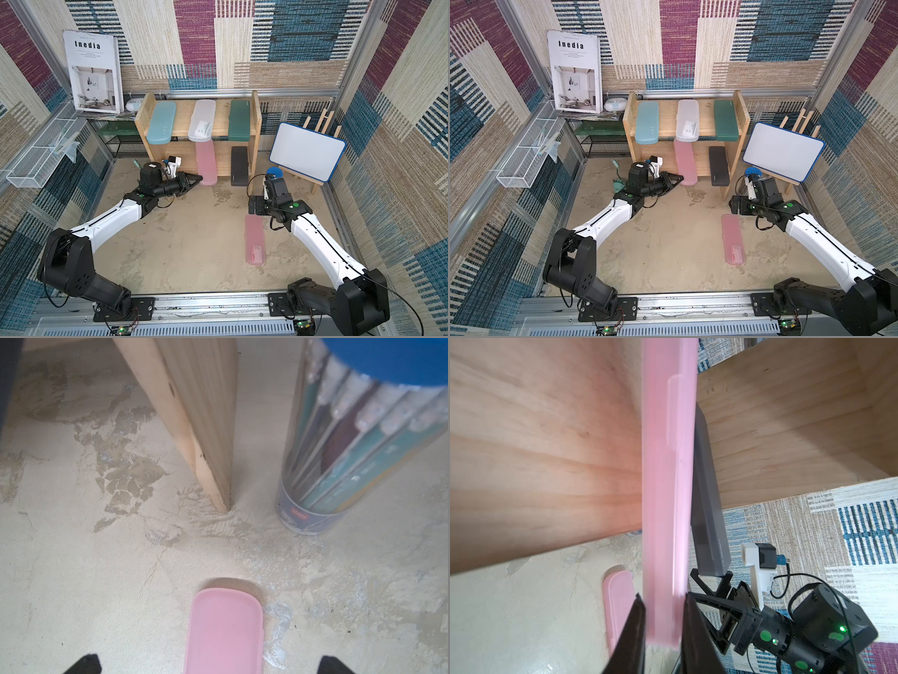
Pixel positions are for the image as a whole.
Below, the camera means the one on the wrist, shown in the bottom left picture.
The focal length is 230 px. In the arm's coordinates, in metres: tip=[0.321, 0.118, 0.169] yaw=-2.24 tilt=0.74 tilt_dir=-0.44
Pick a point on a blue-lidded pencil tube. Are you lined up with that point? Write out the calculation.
Blue-lidded pencil tube: at (364, 442)
Where the gripper would land if it went straight down: (238, 632)
Error right in the image ≈ 0.064 m
Error up in the image ≈ 0.083 m
Image right, in the arm's axes = (cos(yaw), sin(yaw)) = (cos(-2.24), sin(-2.24)) = (-0.620, -0.784)
Image up, in the arm's axes = (-sin(yaw), cos(yaw)) = (0.784, -0.620)
Move = error right · image right + error up · image up = 0.064 · (-0.620, -0.784) + 0.083 · (0.784, -0.620) = (0.025, -0.102) m
New position = tip + move = (0.321, 0.118) + (0.025, -0.102) = (0.346, 0.016) m
Length of the move = √(0.025² + (-0.102)²) = 0.105 m
Lined up (within 0.02 m)? 0.105 ≥ 0.02, so no
